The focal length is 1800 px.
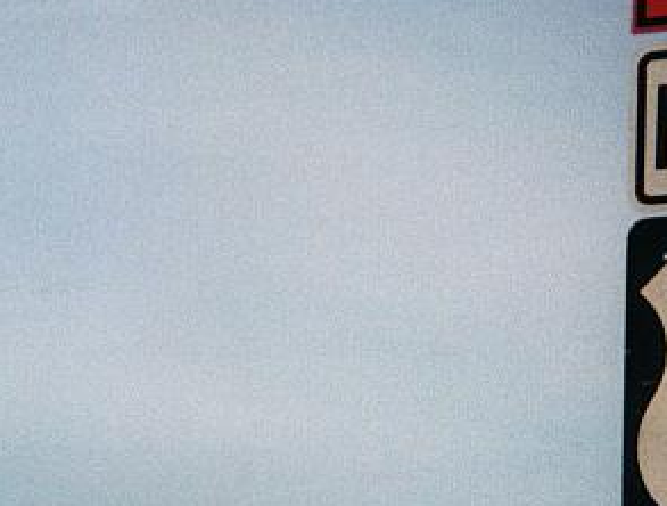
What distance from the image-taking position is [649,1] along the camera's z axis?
359 cm

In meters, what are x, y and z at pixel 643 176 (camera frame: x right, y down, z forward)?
(0.58, -0.14, 3.42)

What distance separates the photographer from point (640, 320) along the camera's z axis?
3262mm

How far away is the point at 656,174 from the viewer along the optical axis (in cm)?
340

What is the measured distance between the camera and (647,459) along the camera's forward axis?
316cm

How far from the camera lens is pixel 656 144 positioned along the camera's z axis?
3.43 m

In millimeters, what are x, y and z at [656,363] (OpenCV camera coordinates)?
(574, 197, 3209)

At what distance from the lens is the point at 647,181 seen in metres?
3.41

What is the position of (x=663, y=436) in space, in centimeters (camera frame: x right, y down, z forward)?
(58, 32, 315)

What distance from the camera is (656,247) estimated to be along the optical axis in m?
3.31

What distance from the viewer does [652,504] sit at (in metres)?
3.13

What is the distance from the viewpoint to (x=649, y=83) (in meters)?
3.47
